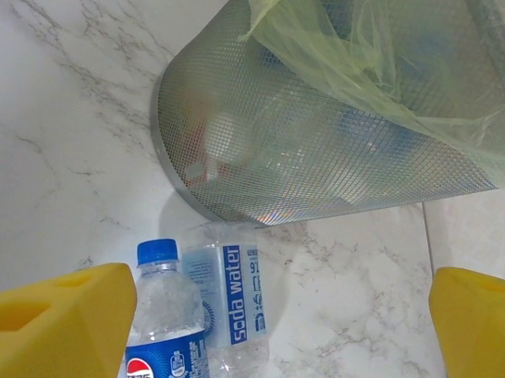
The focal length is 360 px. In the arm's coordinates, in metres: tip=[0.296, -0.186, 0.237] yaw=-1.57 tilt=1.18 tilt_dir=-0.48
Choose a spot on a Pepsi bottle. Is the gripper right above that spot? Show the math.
Pepsi bottle: pixel (165, 321)
Where the gripper would land: (29, 314)
Gap right in the picture ≈ 0.074 m
Gap up in the picture ≈ -0.001 m
Picture right, in the arm's axes = (cos(yaw), sin(yaw)) = (cos(-1.57), sin(-1.57)) = (0.001, -1.000)
Picture up, in the arm's axes = (-sin(yaw), cos(yaw)) = (1.000, 0.001)
Move = gap right × picture right + gap up × picture up = 0.074 × (0.001, -1.000) + (-0.001) × (1.000, 0.001) = (-0.001, -0.074) m
Goal = tip + move = (0.296, -0.186) + (-0.001, -0.074) = (0.295, -0.260) m
Length of the move = √((-0.001)² + (-0.074)²) = 0.074 m
Lined up (within 0.02 m)? 0.074 ≥ 0.02, so no
